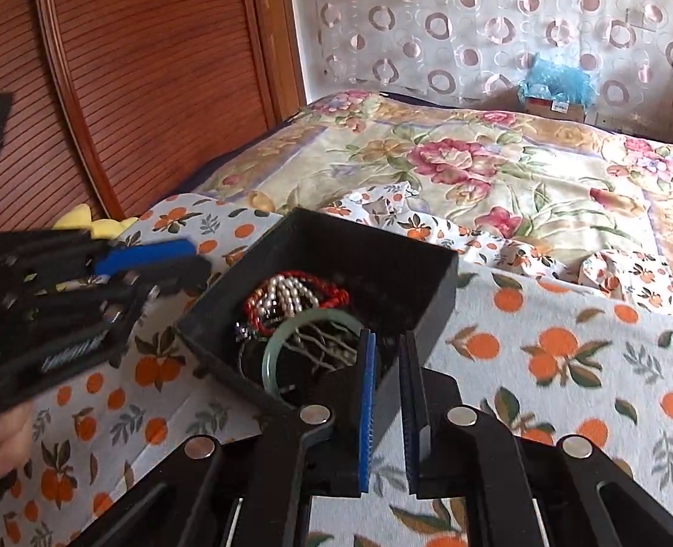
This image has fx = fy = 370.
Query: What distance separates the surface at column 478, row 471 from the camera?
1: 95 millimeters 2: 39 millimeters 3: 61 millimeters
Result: 3: 61 millimeters
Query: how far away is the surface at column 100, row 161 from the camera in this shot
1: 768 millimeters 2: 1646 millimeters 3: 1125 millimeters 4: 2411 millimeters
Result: 1: 768 millimeters
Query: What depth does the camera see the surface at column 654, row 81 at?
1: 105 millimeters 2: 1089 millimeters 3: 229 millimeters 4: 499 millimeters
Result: 2: 1089 millimeters
